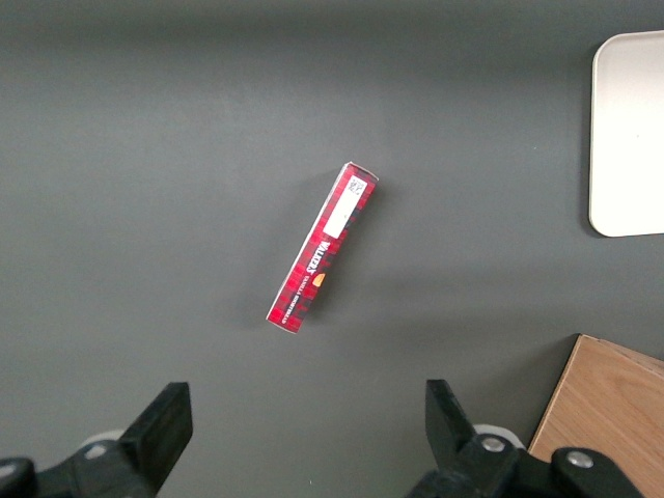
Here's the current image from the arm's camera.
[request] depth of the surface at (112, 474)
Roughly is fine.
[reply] approximately 9 centimetres
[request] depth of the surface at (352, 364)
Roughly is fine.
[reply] approximately 59 centimetres
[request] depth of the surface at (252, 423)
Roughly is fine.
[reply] approximately 61 centimetres
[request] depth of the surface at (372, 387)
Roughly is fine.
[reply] approximately 60 centimetres
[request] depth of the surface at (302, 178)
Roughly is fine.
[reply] approximately 55 centimetres
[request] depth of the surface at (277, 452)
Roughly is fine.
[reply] approximately 61 centimetres
